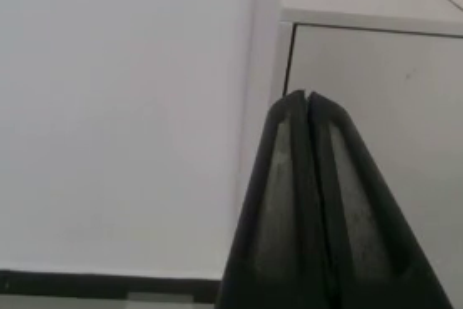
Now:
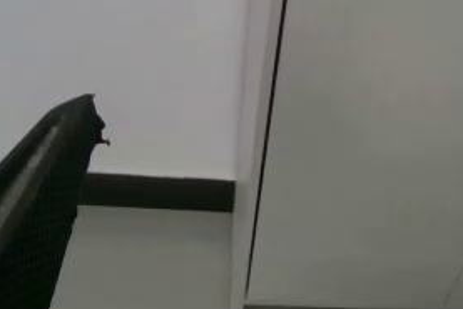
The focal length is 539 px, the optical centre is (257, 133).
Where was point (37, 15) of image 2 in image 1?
[52, 158]
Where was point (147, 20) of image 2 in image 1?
[150, 161]
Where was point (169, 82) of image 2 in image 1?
[169, 206]
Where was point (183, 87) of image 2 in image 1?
[180, 209]
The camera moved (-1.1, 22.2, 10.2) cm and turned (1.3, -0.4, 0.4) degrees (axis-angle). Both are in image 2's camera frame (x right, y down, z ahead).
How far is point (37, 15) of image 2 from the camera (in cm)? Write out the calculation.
Same point in image 1: (52, 158)
Lens distortion: small
Without the rotation = (52, 158) rotated by (-1.3, 0.4, -0.4) degrees = (56, 172)
Disparity in y = 172 − 15 = 157 px
Pixels from centre = 172 − 133 = 39 px
Depth = (focal length × move down − pixels from centre × move ahead) ÷ disparity = (539 × 22.2 − 39 × 10.2) ÷ 157 = (11965.8 − 397.8) ÷ 157 = 11568 ÷ 157 = 73.7 cm
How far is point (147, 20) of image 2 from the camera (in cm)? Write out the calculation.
Same point in image 1: (150, 161)
Lens distortion: small
Without the rotation = (150, 161) rotated by (-1.3, 0.4, -0.4) degrees = (154, 174)
Disparity in y = 174 − 20 = 154 px
Pixels from centre = 174 − 133 = 41 px
Depth = (focal length × move down − pixels from centre × move ahead) ÷ disparity = (539 × 22.2 − 41 × 10.2) ÷ 154 = (11965.8 − 418.2) ÷ 154 = 11547.6 ÷ 154 = 75.0 cm
